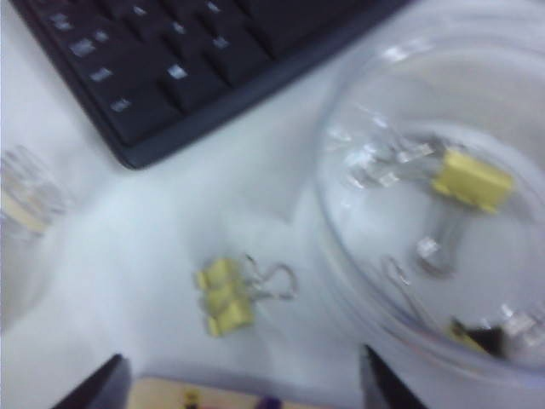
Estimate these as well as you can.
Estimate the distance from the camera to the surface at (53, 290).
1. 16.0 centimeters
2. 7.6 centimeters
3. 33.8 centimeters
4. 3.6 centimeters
1

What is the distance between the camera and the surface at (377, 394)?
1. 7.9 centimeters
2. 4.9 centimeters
1

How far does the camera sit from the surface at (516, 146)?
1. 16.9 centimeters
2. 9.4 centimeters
1

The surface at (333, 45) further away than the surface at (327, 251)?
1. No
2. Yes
2

